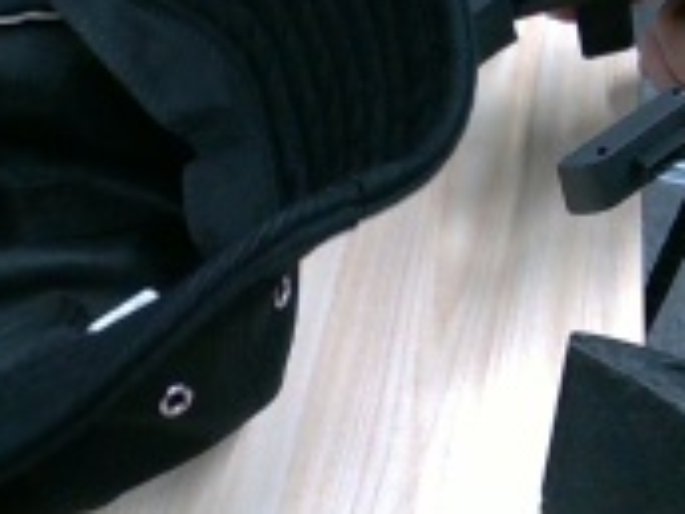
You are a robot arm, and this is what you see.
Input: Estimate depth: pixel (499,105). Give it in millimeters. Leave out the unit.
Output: 403
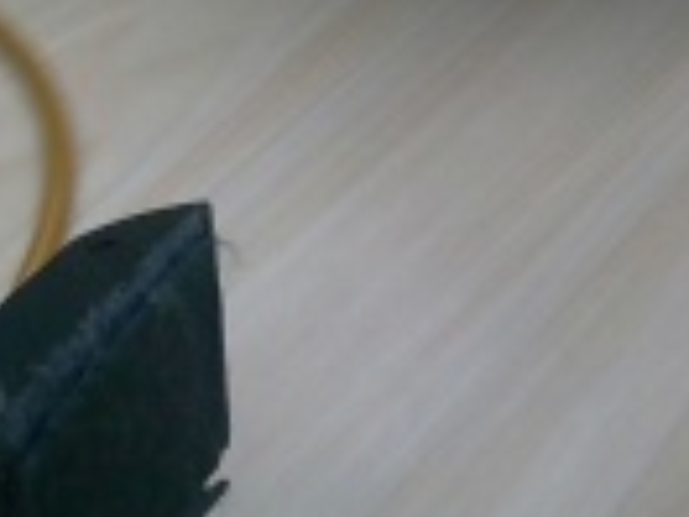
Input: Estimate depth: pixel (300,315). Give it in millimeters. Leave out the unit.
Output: 219
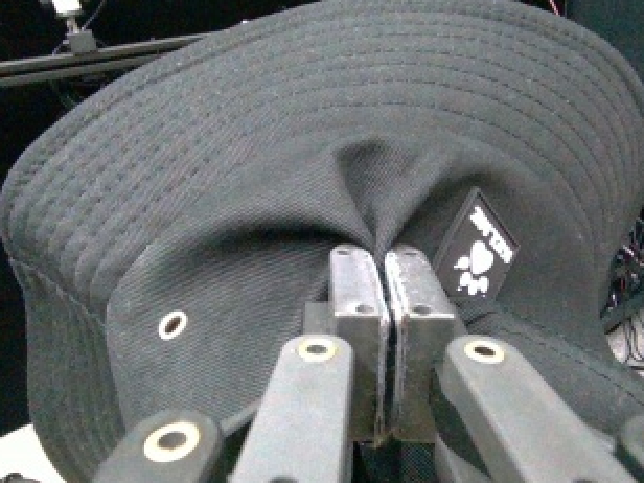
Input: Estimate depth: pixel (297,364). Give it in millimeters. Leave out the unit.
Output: 68
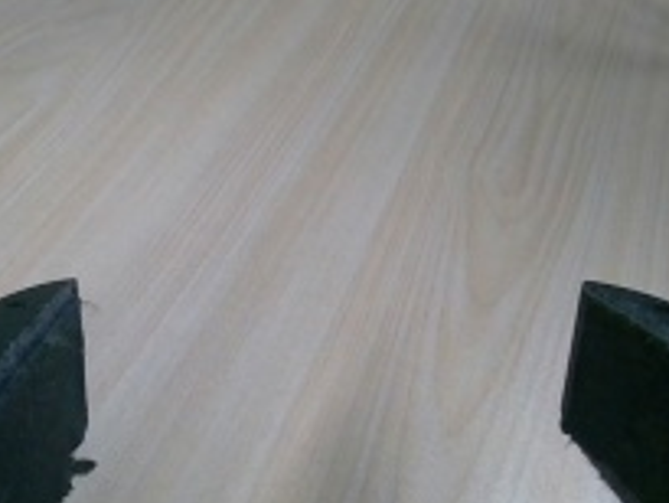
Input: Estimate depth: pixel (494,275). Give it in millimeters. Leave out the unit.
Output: 217
